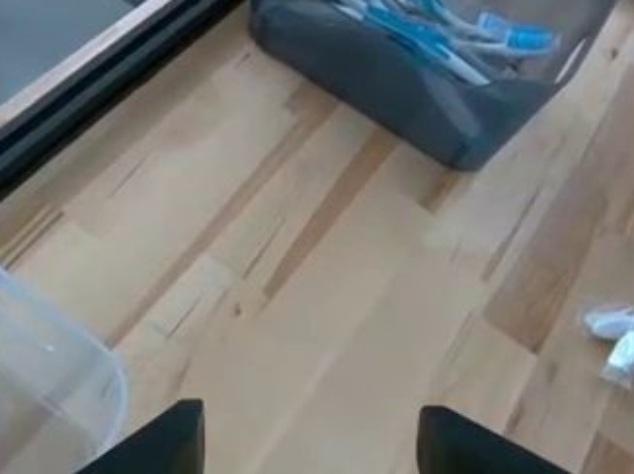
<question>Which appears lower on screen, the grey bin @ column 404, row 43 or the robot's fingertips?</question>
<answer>the robot's fingertips</answer>
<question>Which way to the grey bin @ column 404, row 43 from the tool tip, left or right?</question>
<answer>right</answer>
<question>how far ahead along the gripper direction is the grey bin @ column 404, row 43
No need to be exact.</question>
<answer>33 cm</answer>
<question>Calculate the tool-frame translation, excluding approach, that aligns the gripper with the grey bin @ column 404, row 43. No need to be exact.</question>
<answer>8 cm right / 9 cm up</answer>
